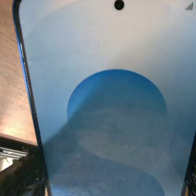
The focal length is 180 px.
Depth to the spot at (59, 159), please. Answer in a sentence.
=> Relative to the camera, the spot at (59, 159) sits at a depth of 3.5 inches.
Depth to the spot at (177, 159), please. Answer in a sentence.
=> Relative to the camera, the spot at (177, 159) sits at a depth of 3.1 inches.
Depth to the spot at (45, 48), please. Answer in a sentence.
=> Relative to the camera, the spot at (45, 48) sits at a depth of 2.7 inches.
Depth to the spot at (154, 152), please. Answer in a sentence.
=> Relative to the camera, the spot at (154, 152) sits at a depth of 3.1 inches.
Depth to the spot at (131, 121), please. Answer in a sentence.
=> Relative to the camera, the spot at (131, 121) sits at a depth of 3.0 inches.
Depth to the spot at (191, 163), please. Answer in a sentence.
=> Relative to the camera, the spot at (191, 163) sits at a depth of 3.2 inches.
